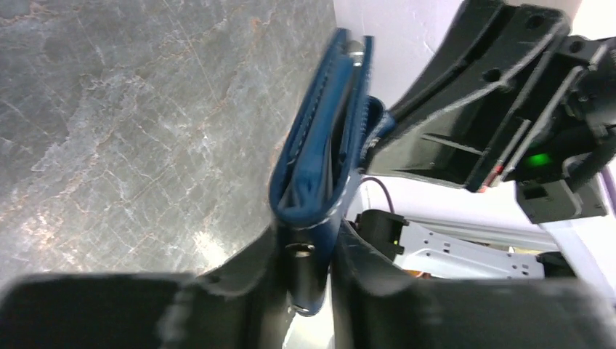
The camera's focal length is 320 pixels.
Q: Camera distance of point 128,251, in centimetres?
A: 24.3 centimetres
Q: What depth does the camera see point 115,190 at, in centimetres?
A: 22.9 centimetres
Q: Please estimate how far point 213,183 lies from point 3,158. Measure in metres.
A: 0.166 metres
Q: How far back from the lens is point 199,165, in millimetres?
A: 301 millimetres
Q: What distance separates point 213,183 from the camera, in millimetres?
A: 321 millimetres
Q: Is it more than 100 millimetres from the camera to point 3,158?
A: yep
